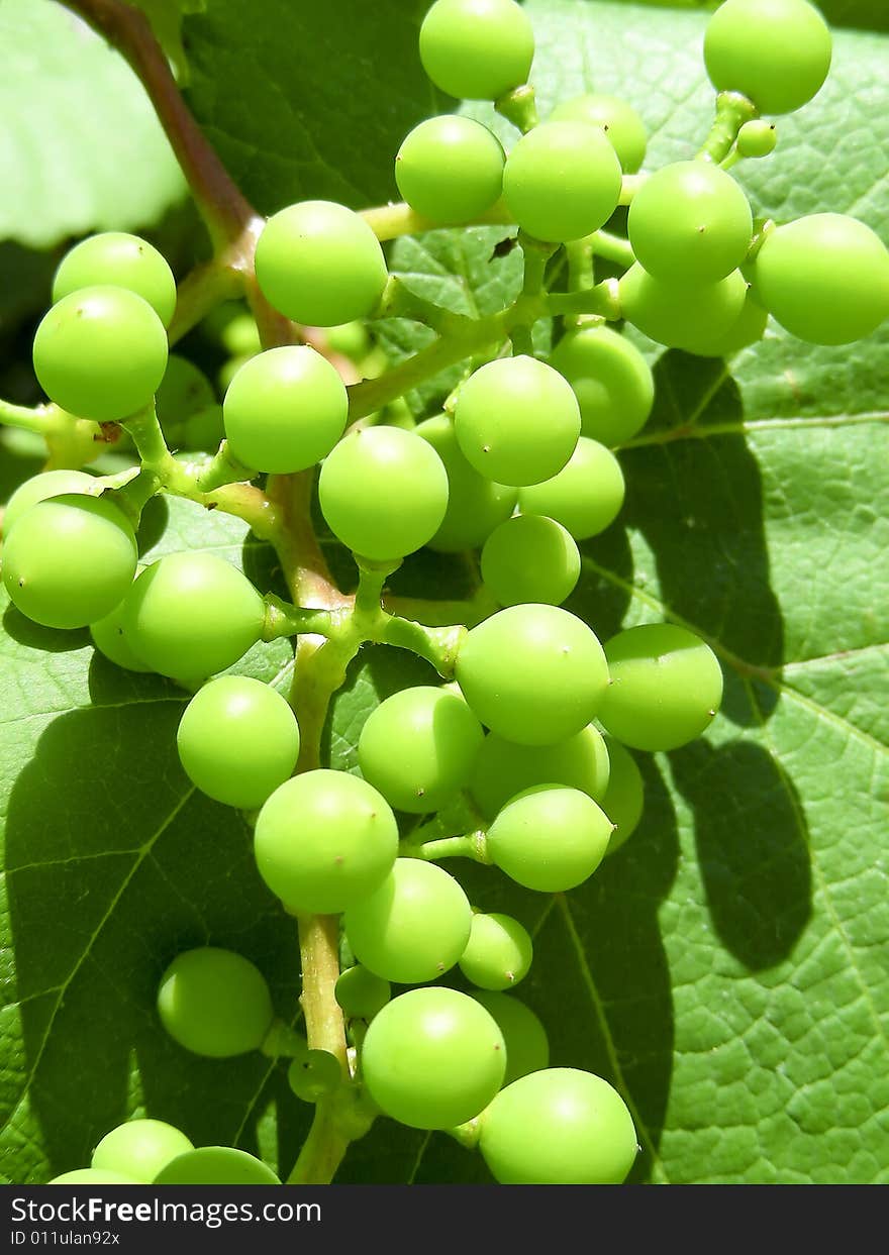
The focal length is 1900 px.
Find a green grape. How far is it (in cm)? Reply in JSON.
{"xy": [559, 1131], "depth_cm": 14.1}
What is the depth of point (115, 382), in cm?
14.5
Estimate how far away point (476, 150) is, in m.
0.160
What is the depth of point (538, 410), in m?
0.147
